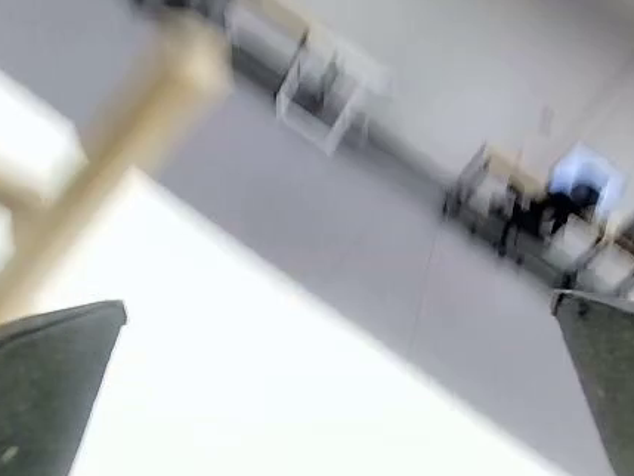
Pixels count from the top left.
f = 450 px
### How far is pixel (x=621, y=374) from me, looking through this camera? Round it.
~7 centimeters

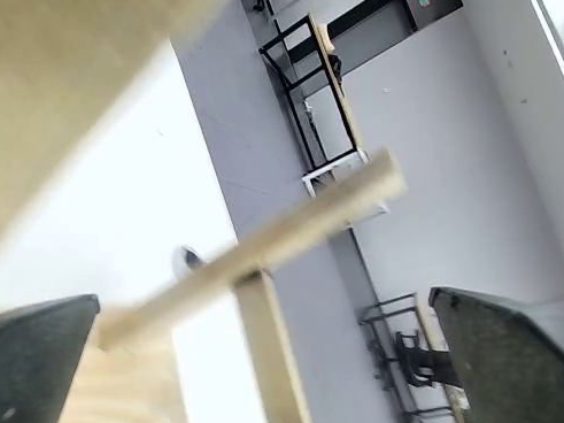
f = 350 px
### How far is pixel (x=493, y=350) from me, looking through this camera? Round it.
~7 centimeters

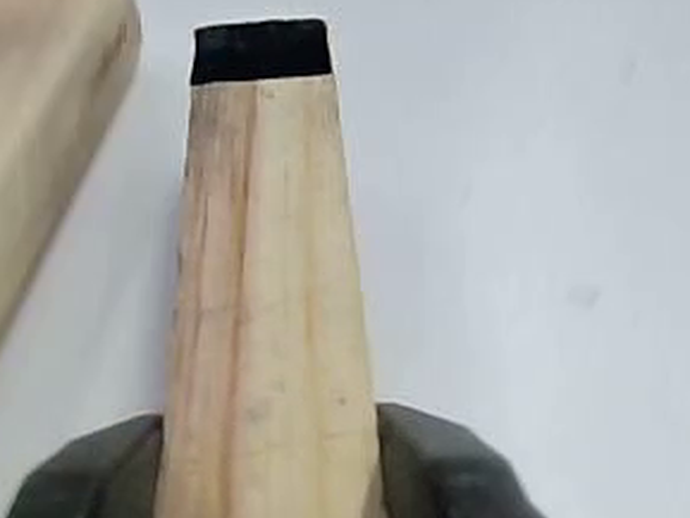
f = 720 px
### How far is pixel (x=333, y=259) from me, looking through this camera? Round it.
~11 centimeters

